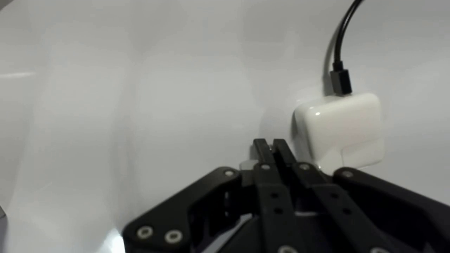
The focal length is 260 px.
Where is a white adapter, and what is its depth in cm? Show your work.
Position in the image: (338, 120)
Edge pixels: (306, 140), (381, 123)
Size in pixels = sqrt((381 - 306)**2 + (140 - 123)**2) = 77 px
Actual size ~ 4.3 cm
Depth = focal length * actual size / size in pixels = 260 * 4.3 / 77 = 14.5 cm
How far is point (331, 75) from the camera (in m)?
0.160
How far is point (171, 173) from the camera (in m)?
0.189
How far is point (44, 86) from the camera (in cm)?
17.3
